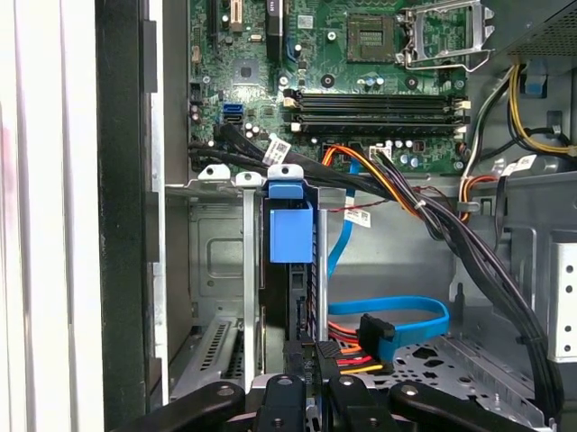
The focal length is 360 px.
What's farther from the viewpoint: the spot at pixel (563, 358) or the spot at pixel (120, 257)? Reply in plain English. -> I'd go with the spot at pixel (563, 358).
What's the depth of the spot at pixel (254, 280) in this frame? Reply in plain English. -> 180 millimetres, roughly.
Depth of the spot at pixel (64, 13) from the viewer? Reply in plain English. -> Looks like 320 millimetres.
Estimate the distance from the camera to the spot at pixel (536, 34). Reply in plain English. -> I'd say 258 millimetres.
